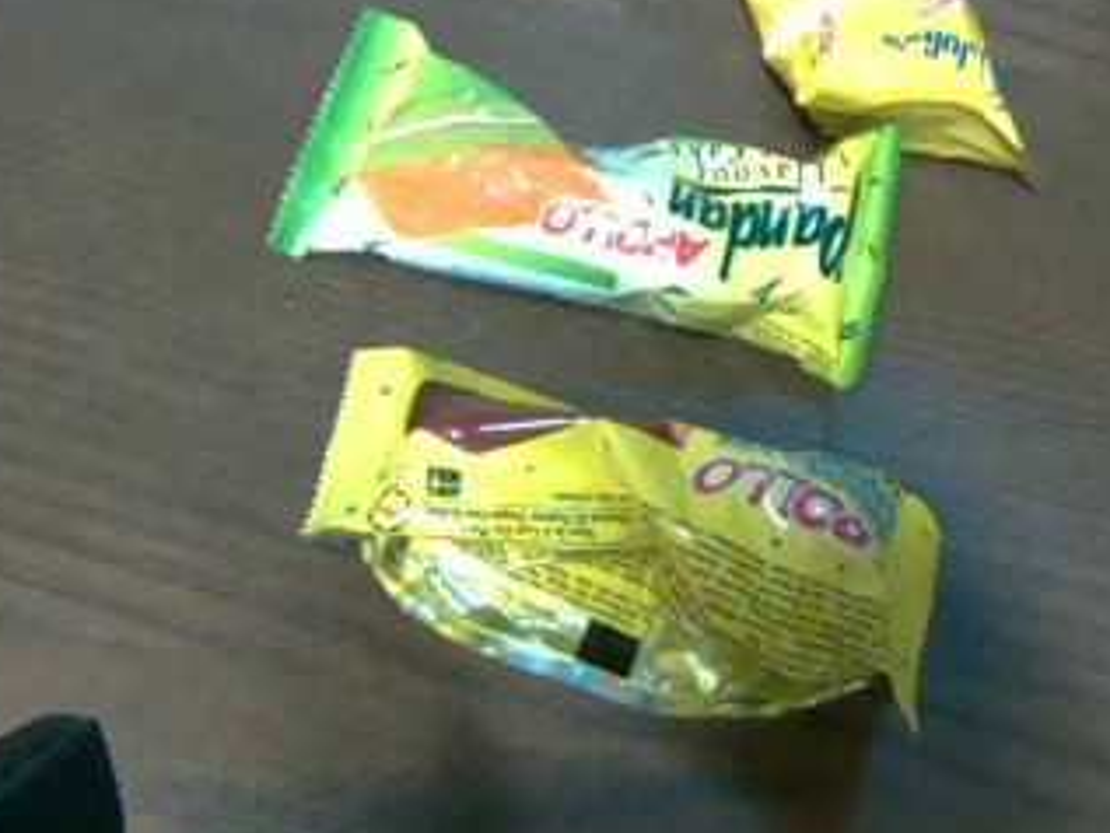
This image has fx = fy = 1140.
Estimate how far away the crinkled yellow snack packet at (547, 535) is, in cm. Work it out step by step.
Physical size ≈ 10.3 cm
Edges: (320, 479), (925, 629)
Apparent size = √((925 - 320)² + (629 - 479)²) = 623 px
Depth = focal length · physical size / apparent size = 1140 · 10.3 / 623 = 18.8 cm
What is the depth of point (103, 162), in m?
0.247
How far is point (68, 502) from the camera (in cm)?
20.5
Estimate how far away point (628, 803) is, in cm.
18.7
